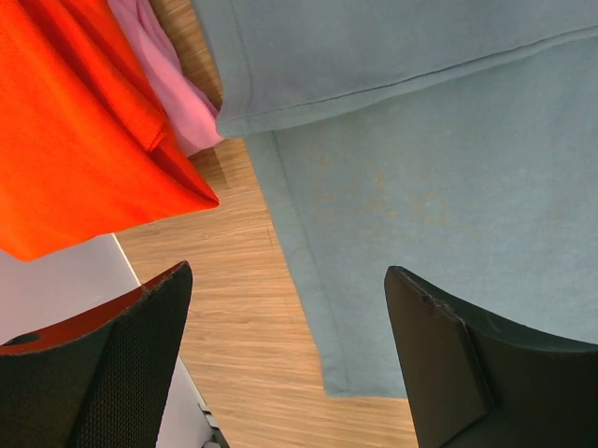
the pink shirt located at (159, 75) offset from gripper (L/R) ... 0.078 meters to the left.
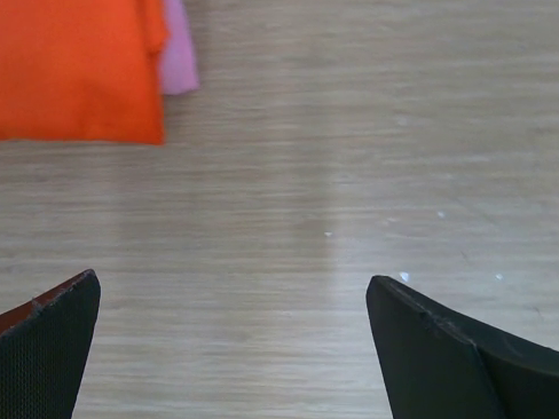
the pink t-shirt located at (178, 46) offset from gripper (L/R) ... 0.043 meters to the left.
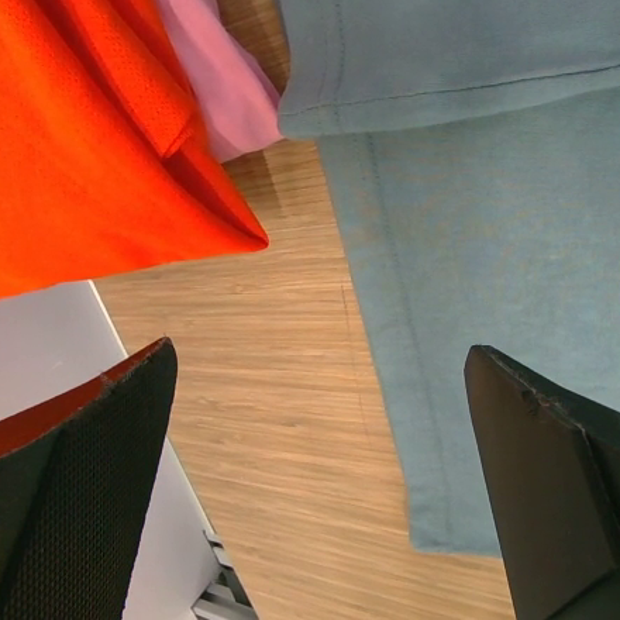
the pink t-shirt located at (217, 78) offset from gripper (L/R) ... 0.040 meters to the left.
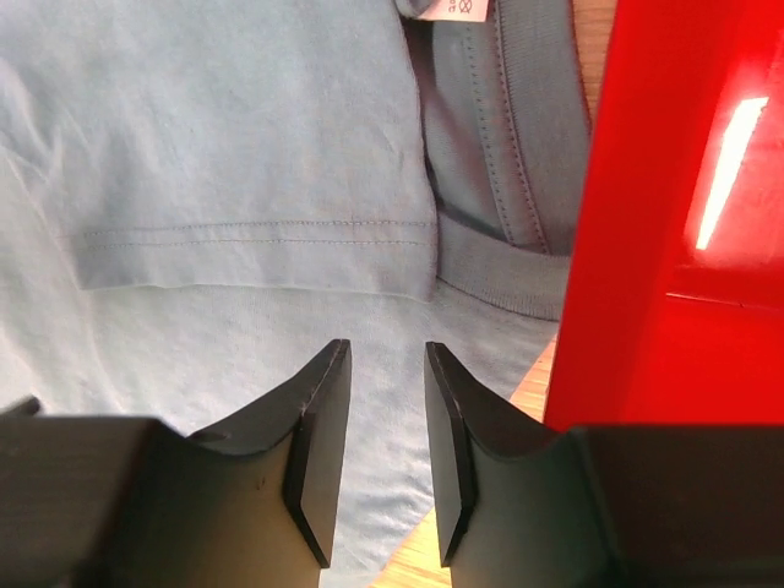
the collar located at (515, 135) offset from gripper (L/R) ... 0.038 meters to the right.
